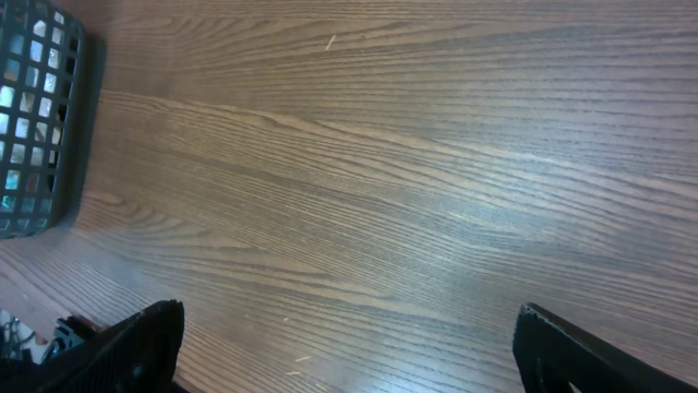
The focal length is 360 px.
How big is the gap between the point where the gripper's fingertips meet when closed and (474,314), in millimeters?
270

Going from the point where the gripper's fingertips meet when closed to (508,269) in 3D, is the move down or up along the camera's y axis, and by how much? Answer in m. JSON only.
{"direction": "down", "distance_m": 0.032}

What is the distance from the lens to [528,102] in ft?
1.060

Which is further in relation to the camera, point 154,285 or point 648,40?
point 154,285

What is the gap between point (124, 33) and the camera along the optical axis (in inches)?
22.59

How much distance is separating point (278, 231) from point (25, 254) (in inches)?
21.43

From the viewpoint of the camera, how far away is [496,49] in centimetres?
33.8

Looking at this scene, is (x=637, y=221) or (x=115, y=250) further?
(x=115, y=250)

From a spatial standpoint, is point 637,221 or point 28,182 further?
point 28,182

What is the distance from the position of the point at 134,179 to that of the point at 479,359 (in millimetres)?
517

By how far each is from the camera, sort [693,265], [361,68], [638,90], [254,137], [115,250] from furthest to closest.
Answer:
[115,250]
[254,137]
[361,68]
[638,90]
[693,265]

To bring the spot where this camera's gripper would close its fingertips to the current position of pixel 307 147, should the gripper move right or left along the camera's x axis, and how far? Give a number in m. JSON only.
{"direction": "left", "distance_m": 0.045}

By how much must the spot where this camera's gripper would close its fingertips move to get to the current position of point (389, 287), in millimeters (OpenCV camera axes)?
(45, 59, 264)

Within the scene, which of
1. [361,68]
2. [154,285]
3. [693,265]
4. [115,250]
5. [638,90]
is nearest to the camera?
[693,265]

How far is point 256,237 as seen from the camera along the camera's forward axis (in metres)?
0.430

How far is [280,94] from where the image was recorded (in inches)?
17.17

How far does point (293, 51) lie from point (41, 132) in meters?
0.396

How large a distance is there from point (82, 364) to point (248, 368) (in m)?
0.403

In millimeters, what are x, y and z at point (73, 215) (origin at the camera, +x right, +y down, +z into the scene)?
(-454, 35, 584)

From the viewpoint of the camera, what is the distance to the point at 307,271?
399 millimetres

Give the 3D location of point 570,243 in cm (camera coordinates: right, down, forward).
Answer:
(19.2, 4.2, 29.9)

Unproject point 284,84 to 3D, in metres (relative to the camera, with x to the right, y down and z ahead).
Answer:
(-0.076, -0.136, 0.435)

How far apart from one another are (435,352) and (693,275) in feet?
0.690

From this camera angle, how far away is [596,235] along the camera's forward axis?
11.53 inches

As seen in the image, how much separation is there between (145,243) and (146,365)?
1.614ft

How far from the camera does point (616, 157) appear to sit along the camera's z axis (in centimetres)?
29.2

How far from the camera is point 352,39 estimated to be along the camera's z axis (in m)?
0.403
